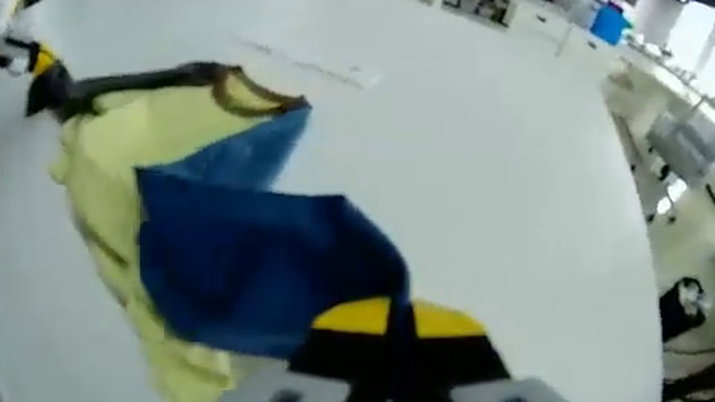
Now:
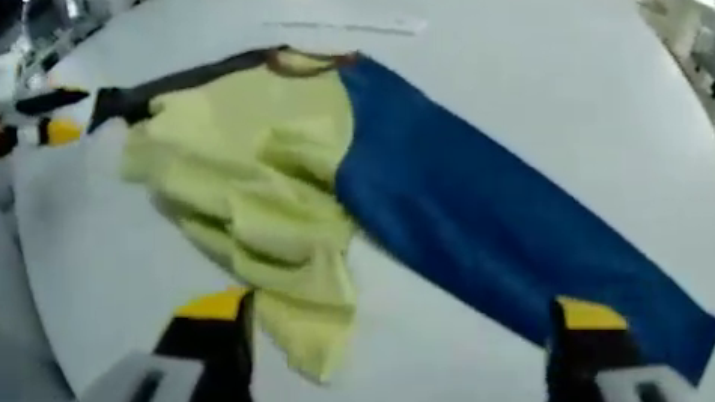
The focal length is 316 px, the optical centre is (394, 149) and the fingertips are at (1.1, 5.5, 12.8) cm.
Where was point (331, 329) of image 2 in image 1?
[205, 388]
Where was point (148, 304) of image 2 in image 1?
[48, 326]
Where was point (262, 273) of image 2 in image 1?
[152, 323]
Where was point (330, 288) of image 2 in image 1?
[208, 356]
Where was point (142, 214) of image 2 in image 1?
[58, 220]
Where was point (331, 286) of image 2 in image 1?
[210, 356]
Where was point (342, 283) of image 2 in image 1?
[220, 356]
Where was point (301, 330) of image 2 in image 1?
[180, 381]
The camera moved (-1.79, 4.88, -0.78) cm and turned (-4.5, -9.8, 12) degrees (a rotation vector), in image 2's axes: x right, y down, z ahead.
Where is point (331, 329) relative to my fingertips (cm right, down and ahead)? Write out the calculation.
In image 1: (205, 388)
Lens distortion: too large to triangulate
Depth by eye ≈ 15.9 cm
Right of the camera ≈ -3.7 cm
Down from the camera ≈ 10.4 cm
From the fingertips = (right, down, depth) − fingertips = (-3.7, 10.4, 15.9) − (1.1, 5.5, 12.8) = (-4.8, 4.9, 3.1) cm
Between the fingers? no
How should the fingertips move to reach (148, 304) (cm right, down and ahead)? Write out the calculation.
In image 1: (48, 326)
Lens distortion: too large to triangulate
Depth by eye ≈ 16.0 cm
Right of the camera ≈ -18.3 cm
Down from the camera ≈ 11.5 cm
From the fingertips = (right, down, depth) − fingertips = (-18.3, 11.5, 16.0) − (1.1, 5.5, 12.8) = (-19.4, 6.0, 3.2) cm
Between the fingers? no
